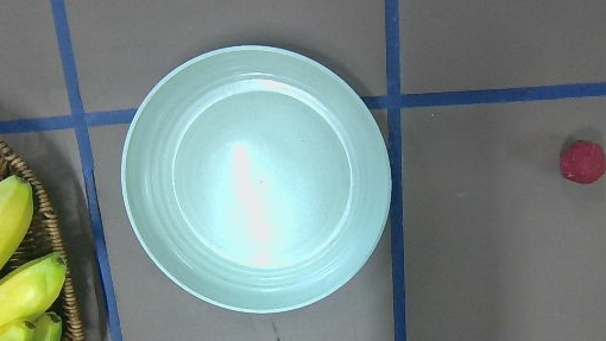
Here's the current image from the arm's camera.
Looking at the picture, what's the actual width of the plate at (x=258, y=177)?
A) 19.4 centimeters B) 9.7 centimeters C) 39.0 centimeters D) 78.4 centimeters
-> A) 19.4 centimeters
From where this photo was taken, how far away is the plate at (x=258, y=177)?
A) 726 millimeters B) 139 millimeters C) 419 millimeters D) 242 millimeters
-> C) 419 millimeters
